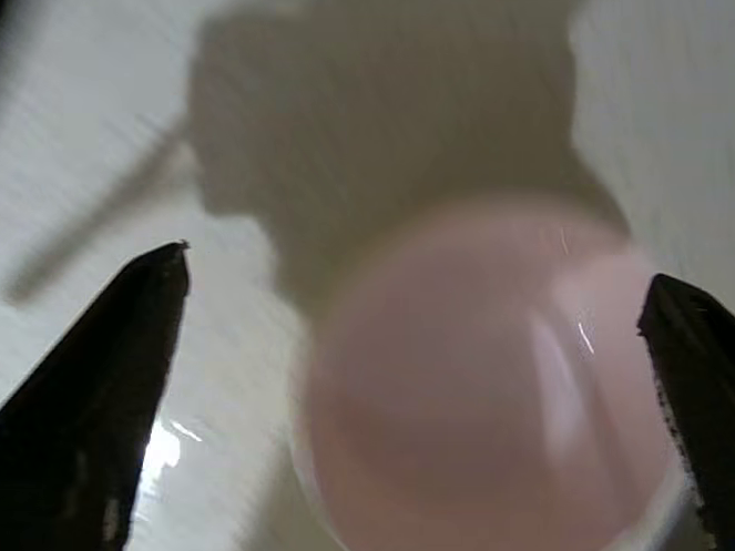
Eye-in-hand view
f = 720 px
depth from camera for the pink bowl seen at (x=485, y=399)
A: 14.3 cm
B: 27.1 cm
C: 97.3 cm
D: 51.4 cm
B

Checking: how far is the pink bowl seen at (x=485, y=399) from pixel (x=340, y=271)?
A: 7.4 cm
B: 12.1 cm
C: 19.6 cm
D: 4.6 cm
A

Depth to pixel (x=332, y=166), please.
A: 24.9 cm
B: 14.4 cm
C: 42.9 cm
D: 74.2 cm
A

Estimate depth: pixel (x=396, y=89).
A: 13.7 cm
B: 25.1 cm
B

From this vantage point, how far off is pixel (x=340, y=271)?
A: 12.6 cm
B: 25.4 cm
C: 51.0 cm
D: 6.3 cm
B

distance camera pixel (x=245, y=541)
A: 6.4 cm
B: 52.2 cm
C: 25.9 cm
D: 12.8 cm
C

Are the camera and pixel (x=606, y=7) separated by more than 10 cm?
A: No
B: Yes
B

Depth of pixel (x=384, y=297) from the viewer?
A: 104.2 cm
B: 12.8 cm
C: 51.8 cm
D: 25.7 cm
D

